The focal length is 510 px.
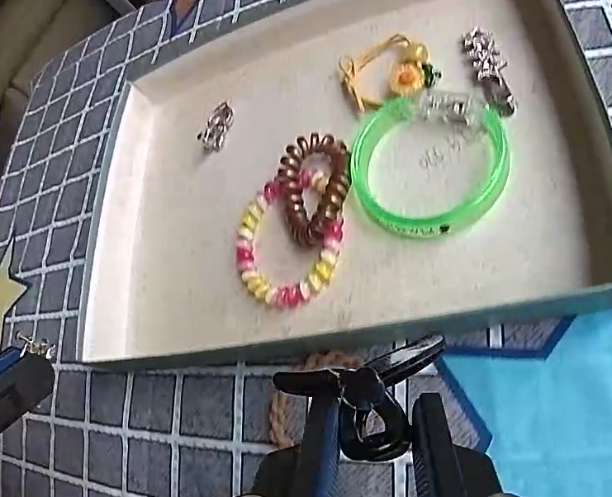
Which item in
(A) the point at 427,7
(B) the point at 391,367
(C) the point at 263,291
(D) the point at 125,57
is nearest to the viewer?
(B) the point at 391,367

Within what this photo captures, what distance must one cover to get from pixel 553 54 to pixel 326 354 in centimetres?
19.1

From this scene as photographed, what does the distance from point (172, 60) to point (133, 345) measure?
0.639ft

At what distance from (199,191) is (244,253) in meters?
0.068

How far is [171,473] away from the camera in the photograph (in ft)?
0.844

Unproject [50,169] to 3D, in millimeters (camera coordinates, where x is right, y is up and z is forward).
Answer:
(-243, 77, 435)

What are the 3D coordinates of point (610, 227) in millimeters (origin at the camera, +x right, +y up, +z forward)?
(125, 11, 184)

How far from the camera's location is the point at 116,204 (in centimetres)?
32.6

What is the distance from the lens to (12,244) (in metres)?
0.431

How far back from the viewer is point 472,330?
0.663ft

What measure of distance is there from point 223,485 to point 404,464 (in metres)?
0.098

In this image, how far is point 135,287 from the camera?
31.5 cm

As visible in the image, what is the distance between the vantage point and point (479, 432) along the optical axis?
0.191 m

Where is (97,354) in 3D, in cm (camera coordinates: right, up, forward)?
(-12.6, -6.1, 28.2)

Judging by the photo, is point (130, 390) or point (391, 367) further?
point (130, 390)

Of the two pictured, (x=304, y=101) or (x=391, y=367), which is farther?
(x=304, y=101)

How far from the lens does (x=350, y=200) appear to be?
10.01 inches

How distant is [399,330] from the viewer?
0.646 feet

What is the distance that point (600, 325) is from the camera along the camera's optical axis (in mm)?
181

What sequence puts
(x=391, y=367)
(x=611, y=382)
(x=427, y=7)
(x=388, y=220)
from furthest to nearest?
(x=427, y=7)
(x=388, y=220)
(x=611, y=382)
(x=391, y=367)

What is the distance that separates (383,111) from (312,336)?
0.118 meters

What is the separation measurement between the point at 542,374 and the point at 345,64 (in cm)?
19.9

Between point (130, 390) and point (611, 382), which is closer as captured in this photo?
point (611, 382)
